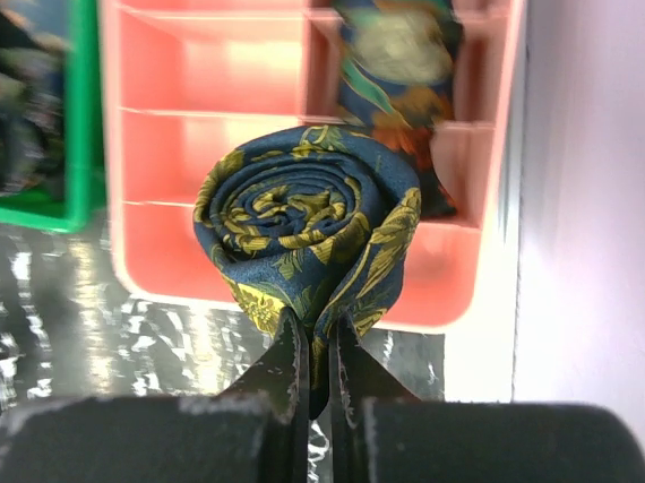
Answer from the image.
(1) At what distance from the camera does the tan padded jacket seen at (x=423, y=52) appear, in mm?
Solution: not in frame
(2) Give me the direct distance from point (x=602, y=304) to the pink divided tray seen at (x=186, y=151). [mm]
Solution: roughly 330 millimeters
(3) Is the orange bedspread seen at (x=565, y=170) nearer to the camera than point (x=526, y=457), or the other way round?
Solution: not in view
